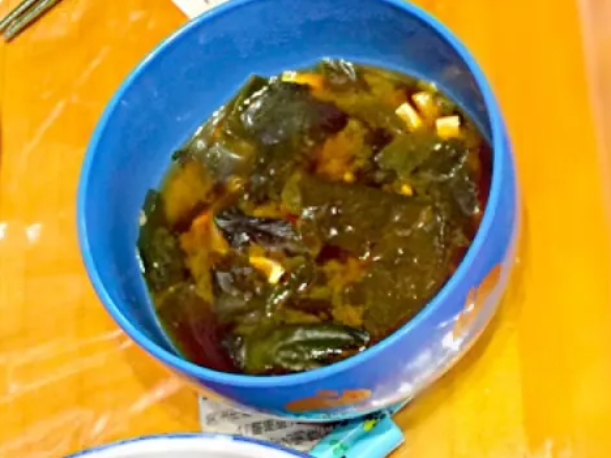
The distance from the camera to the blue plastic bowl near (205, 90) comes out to 17.0 inches.
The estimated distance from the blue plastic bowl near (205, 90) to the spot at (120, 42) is 2.3 inches.
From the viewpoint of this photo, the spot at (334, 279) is 15.6 inches away.
